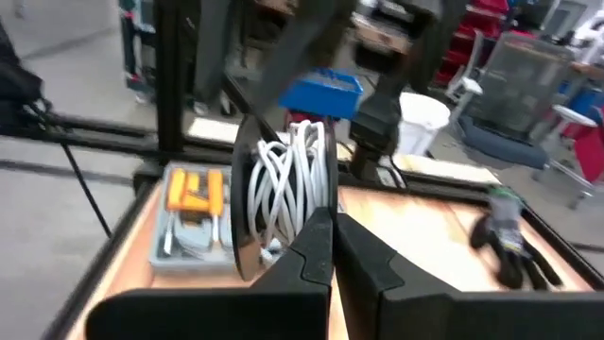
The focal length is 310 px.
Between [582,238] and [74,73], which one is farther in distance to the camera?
[74,73]

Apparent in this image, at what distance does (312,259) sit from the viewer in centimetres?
6.9

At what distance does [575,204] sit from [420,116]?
183.7 centimetres

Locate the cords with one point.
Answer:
(287, 184)

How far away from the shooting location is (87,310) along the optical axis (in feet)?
0.994

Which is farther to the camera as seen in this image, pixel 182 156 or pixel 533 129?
pixel 533 129

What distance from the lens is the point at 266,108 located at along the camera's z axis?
0.469 ft

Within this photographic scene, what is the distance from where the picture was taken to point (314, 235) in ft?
0.273

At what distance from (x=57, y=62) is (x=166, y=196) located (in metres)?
2.989

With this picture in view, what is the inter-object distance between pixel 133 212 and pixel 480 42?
3719 mm

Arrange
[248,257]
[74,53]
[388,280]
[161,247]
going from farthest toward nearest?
[74,53] → [161,247] → [248,257] → [388,280]

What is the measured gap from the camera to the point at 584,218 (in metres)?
2.307

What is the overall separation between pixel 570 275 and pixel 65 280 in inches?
56.67

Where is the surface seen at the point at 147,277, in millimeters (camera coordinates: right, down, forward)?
(-175, 122, 346)

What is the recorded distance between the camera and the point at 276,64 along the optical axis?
14.4 centimetres

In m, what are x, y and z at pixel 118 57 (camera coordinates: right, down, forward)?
(-1.766, -1.089, 2.939)

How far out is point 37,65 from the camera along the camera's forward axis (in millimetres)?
2445

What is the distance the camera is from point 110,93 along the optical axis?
2.313 meters
